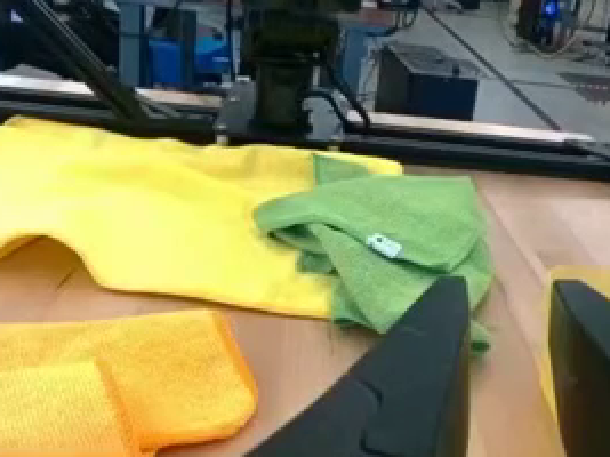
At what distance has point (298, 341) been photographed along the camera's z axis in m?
0.44

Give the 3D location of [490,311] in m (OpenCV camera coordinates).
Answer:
(0.124, 0.056, 0.483)

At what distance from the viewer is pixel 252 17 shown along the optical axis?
69.1 centimetres

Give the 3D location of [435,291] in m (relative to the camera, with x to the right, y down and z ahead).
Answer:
(0.018, 0.008, 0.098)

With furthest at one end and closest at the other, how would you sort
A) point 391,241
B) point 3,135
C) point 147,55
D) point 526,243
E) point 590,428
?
point 147,55
point 3,135
point 526,243
point 391,241
point 590,428

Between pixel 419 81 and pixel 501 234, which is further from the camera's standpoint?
pixel 419 81

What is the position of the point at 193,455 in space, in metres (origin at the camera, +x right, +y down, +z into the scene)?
(-0.048, 0.102, 0.352)

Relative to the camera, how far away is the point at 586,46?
5046 millimetres

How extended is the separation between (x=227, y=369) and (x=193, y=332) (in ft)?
0.11

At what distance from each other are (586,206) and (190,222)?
36.4 centimetres

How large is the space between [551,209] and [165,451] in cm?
43.6

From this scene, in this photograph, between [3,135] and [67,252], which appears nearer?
[67,252]

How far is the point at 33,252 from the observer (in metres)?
0.52

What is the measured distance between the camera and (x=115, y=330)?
0.42 m

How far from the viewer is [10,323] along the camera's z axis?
428 mm

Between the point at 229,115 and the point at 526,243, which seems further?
the point at 229,115

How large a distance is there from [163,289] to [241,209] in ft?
0.41

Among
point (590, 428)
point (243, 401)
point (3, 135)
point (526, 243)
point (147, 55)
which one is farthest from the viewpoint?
point (147, 55)

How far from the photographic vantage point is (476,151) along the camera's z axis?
29.70 inches

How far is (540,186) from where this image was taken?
71.3 centimetres

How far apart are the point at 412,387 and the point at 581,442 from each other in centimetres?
3.0

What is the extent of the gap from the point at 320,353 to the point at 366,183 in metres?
0.18

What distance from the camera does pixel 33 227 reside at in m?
0.51
